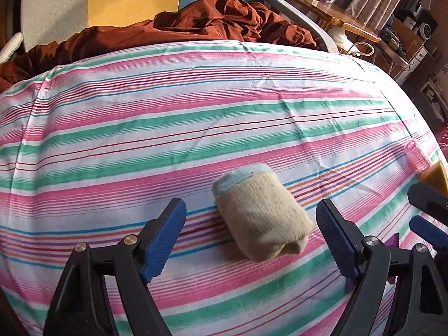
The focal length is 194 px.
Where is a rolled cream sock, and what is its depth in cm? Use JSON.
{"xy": [261, 213], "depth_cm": 12.0}
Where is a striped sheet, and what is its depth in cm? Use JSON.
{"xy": [189, 122], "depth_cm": 18.9}
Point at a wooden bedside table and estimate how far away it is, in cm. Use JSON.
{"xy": [327, 9], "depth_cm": 71.2}
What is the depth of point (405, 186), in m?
0.23
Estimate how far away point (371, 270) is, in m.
0.05
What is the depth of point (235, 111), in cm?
21.4
